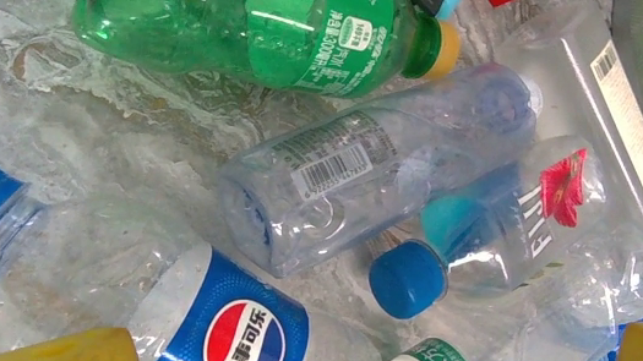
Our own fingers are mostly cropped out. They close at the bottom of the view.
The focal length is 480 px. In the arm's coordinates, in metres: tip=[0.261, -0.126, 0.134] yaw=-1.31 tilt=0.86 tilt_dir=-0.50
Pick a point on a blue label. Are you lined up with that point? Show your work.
Blue label: at (233, 349)
Where the gripper would land if lowered straight down: (239, 312)
Offset right in the picture ≈ -0.002 m
Offset up in the picture ≈ -0.010 m
Picture right, in the arm's axes = (cos(yaw), sin(yaw)) = (cos(-1.31), sin(-1.31)) = (0.258, -0.966)
Picture up, in the arm's axes = (-sin(yaw), cos(yaw)) = (0.966, 0.258)
Move = offset right × picture right + offset up × picture up = -0.002 × (0.258, -0.966) + (-0.010) × (0.966, 0.258) = (-0.010, -0.001) m
New position = tip + move = (0.261, -0.126) + (-0.010, -0.001) = (0.251, -0.127) m
Length of the move = √((-0.010)² + (-0.001)²) = 0.010 m
Lined up (within 0.02 m)? 0.010 < 0.02, so yes
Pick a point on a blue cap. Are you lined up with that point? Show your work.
Blue cap: at (407, 278)
Where the gripper would land if lowered straight down: (239, 312)
Offset right in the picture ≈ 0.081 m
Offset up in the picture ≈ 0.005 m
Picture right, in the arm's axes = (cos(yaw), sin(yaw)) = (cos(-1.31), sin(-1.31)) = (0.258, -0.966)
Picture up, in the arm's axes = (-sin(yaw), cos(yaw)) = (0.966, 0.258)
Move = offset right × picture right + offset up × picture up = 0.081 × (0.258, -0.966) + 0.005 × (0.966, 0.258) = (0.026, -0.077) m
New position = tip + move = (0.261, -0.126) + (0.026, -0.077) = (0.287, -0.203) m
Length of the move = √(0.026² + (-0.077)²) = 0.081 m
Lined up (within 0.02 m)? 0.081 ≥ 0.02, so no
